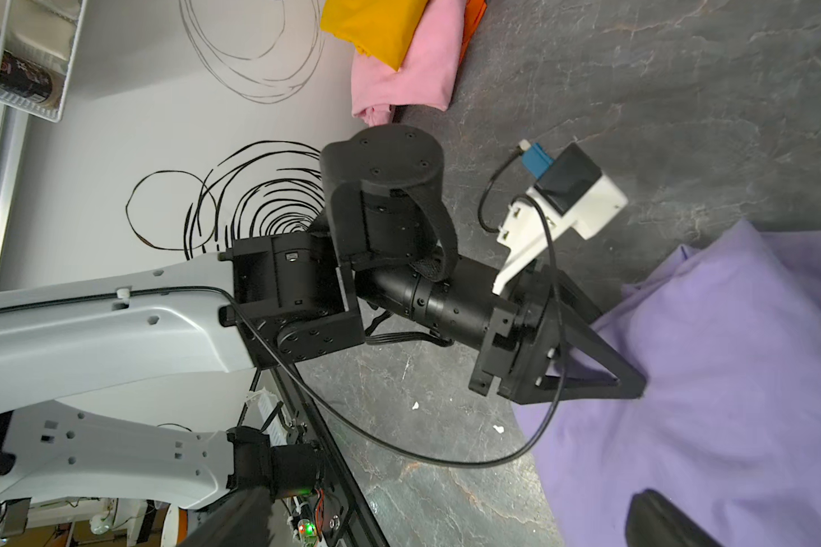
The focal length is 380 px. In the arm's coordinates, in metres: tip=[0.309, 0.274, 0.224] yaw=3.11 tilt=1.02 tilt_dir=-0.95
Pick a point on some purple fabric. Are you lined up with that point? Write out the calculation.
Purple fabric: pixel (804, 430)
Going straight down, the gripper lands at: (671, 457)
Offset right in the image ~ 0.062 m
Offset up in the image ~ 0.017 m
Image right, in the arm's axes = (cos(yaw), sin(yaw)) = (cos(3.11), sin(3.11)) = (-1.000, 0.032)
Image up, in the arm's axes = (-sin(yaw), cos(yaw)) = (-0.032, -1.000)
Move = offset right * image right + offset up * image up = 0.062 * (-1.000, 0.032) + 0.017 * (-0.032, -1.000) = (-0.063, -0.015) m
Target = tip + move = (0.309, 0.274) + (-0.063, -0.015) = (0.246, 0.259) m
Length of the move = sqrt((-0.063)**2 + (-0.015)**2) = 0.065 m
Lined up (within 0.02 m)? 0.065 >= 0.02, so no
